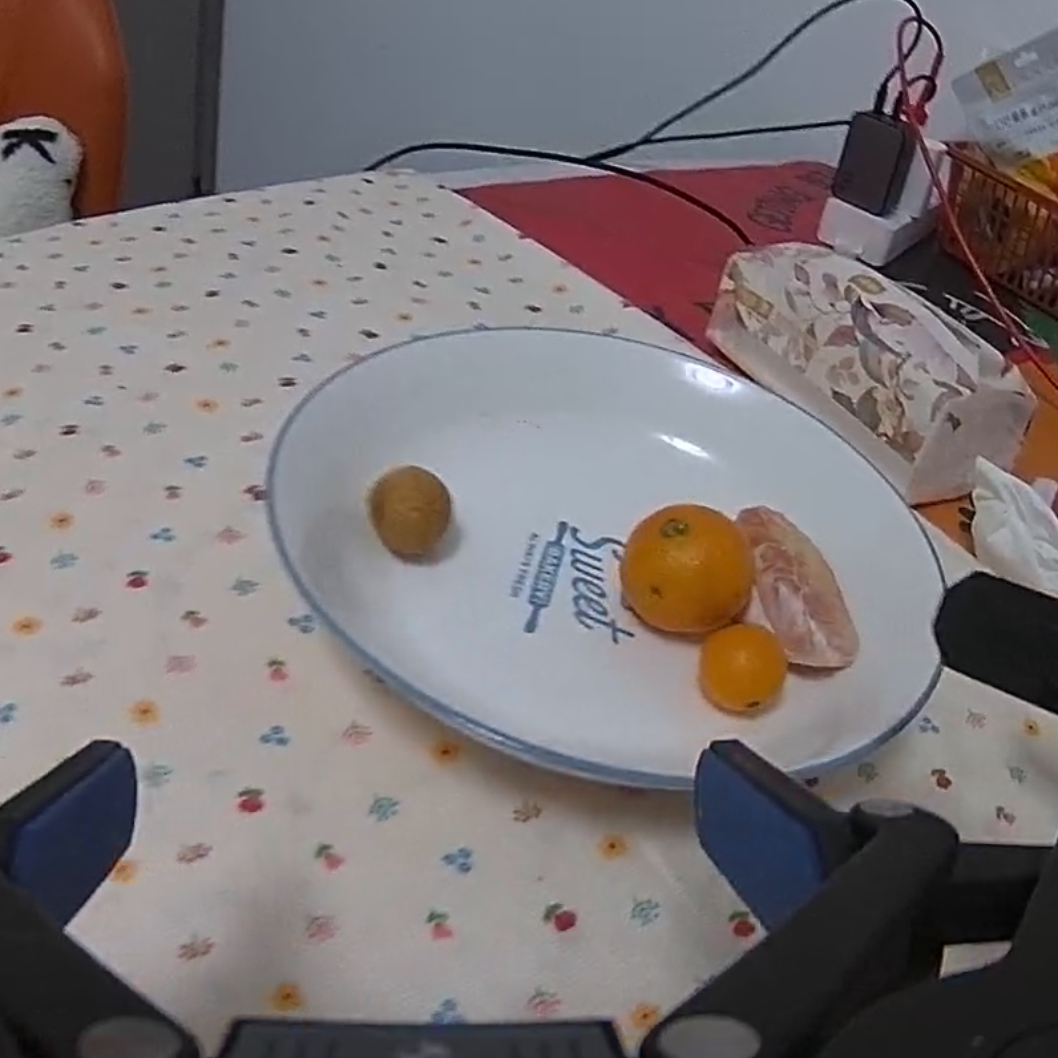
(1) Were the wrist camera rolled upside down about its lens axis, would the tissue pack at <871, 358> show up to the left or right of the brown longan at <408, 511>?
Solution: left
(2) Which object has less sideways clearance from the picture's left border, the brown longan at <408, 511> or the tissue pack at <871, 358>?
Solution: the brown longan
